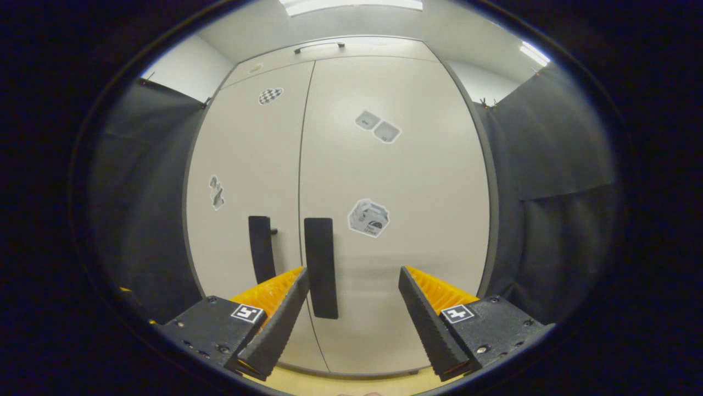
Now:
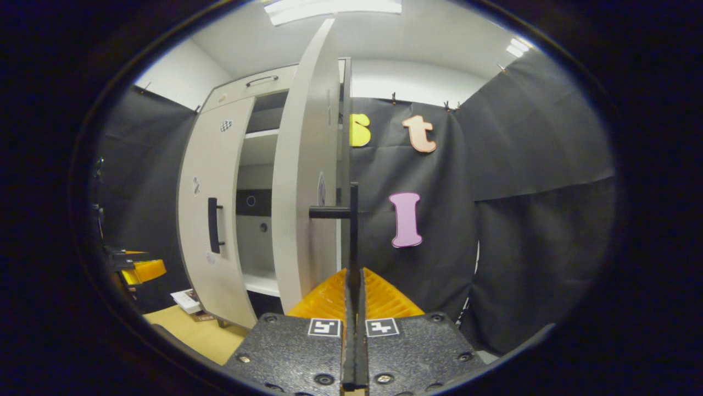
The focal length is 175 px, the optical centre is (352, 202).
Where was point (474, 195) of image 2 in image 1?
[520, 194]
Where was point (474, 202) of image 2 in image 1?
[519, 201]
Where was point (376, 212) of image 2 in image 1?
hidden
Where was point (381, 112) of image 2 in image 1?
hidden
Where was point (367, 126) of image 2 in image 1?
hidden
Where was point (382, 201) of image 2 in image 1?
hidden
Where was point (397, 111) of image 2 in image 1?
hidden
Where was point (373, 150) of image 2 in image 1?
hidden
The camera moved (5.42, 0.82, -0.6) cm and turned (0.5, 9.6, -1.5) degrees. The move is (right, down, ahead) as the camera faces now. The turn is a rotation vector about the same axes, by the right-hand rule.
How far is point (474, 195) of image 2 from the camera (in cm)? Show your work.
In image 1: (520, 194)
Lens distortion: too large to triangulate
Estimated depth ≈ 33.4 cm
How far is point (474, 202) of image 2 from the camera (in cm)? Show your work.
In image 1: (519, 201)
Lens distortion: too large to triangulate
Estimated depth ≈ 33.4 cm
